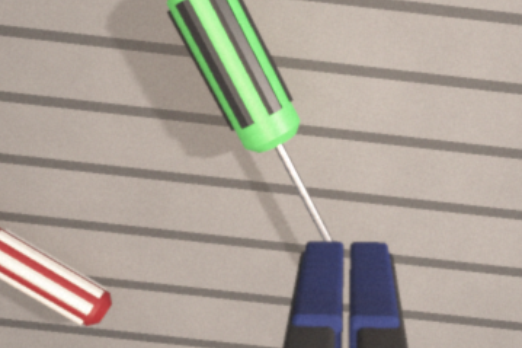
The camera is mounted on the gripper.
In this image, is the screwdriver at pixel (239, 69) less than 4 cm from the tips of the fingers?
No.
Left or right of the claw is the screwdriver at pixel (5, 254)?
Left.
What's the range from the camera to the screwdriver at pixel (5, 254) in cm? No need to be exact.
21 cm.
